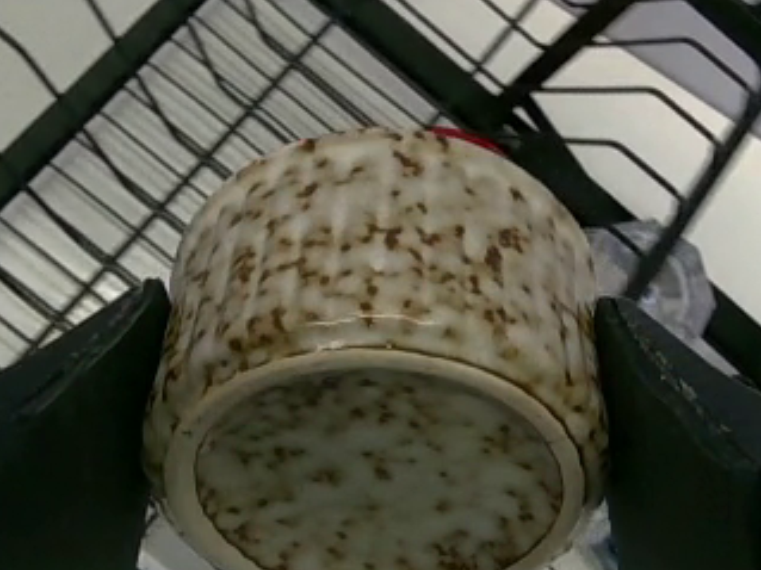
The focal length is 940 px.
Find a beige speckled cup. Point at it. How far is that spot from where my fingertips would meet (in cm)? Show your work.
Where the fingertips would meet: pixel (386, 312), depth: about 14.9 cm
Beige speckled cup: pixel (375, 428), depth: about 12.0 cm
Forward = object depth - fingertip depth = 12.0 - 14.9 = -2.9 cm
Right of the fingertips: about 0.0 cm
Down from the fingertips: about 1.1 cm
Straight-line distance = sqrt(forward^2 + right^2 + down^2) = sqrt((-2.9)^2 + 0.0^2 + 1.1^2) = 3.1 cm
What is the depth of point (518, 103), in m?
0.447
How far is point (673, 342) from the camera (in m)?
0.121
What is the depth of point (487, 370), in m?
0.112
